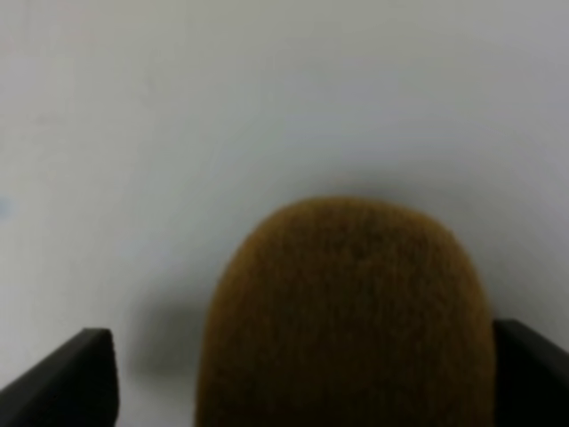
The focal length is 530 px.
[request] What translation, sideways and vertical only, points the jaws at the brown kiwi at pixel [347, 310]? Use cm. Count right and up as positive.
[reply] 0.6, 2.6
